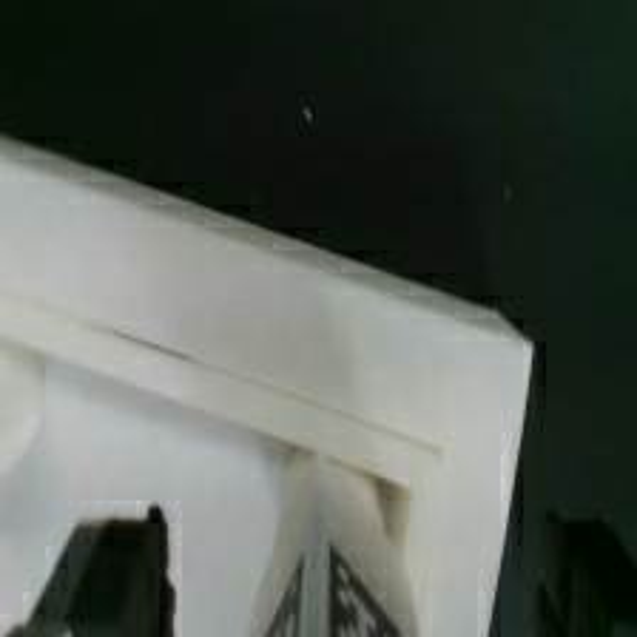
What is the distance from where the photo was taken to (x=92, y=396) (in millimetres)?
149

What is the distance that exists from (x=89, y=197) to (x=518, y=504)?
0.468 ft

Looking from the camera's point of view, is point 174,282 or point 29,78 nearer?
point 174,282

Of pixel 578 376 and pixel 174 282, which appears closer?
pixel 174 282

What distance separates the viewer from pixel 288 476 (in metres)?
0.149

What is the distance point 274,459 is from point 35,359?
0.260 feet

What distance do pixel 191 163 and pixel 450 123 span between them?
82 mm

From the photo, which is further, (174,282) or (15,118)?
(15,118)

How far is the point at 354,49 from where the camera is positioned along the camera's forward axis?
139mm

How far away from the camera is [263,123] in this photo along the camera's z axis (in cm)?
14.1

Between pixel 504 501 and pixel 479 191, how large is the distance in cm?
5.4

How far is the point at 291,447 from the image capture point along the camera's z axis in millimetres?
150

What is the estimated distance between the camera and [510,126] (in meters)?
0.141

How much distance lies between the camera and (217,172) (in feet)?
0.469

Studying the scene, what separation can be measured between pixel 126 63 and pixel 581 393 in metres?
0.158

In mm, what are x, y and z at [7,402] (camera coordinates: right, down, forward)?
(-99, 16, 141)

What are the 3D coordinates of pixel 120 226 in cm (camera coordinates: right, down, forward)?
(-5.3, -1.3, 11.7)

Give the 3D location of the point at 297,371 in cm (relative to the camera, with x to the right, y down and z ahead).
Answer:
(-0.7, 0.9, 12.0)

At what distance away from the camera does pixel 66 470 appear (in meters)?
0.152

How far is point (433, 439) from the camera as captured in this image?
12.2 cm
